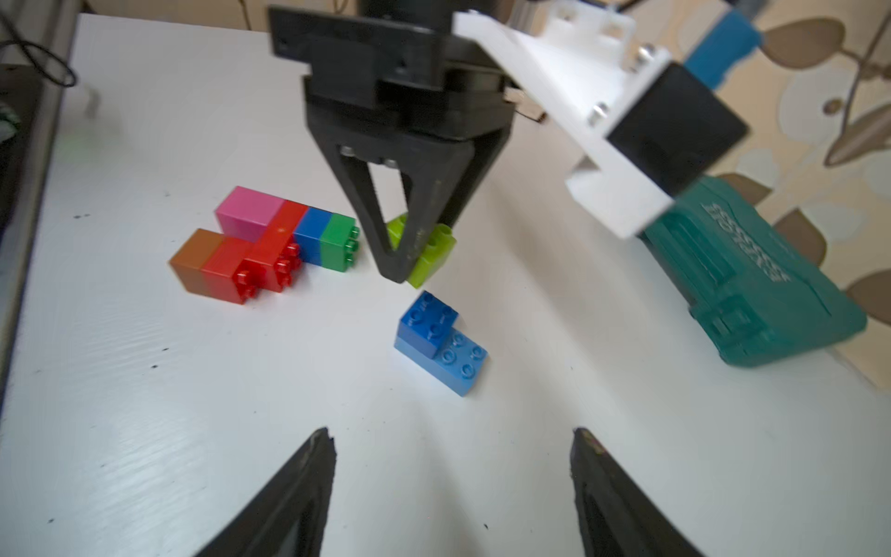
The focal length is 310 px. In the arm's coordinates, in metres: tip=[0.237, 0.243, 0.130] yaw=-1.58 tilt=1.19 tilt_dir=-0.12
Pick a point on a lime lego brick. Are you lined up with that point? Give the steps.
Lime lego brick: at (431, 255)
Spot straight below the gripper: (399, 505)
Error right in the image ≈ -0.006 m (measured in the arm's xy plane; from this camera angle, the point appears right of the landing spot)
Error up in the image ≈ 0.094 m
Image right, in the arm's axes = (cos(yaw), sin(yaw)) = (cos(-1.58), sin(-1.58)) = (-0.009, -1.000)
Image up, in the arm's axes = (-sin(yaw), cos(yaw)) = (1.000, -0.009)
Move = error right * image right + error up * image up = -0.006 * (-0.009, -1.000) + 0.094 * (1.000, -0.009) = (0.094, 0.005) m
Goal = tip + move = (0.237, 0.243) + (0.094, 0.005) = (0.331, 0.248) m
Distance to move = sqrt(0.094^2 + 0.005^2) = 0.094 m
Lined up (within 0.02 m)? 0.094 >= 0.02, so no
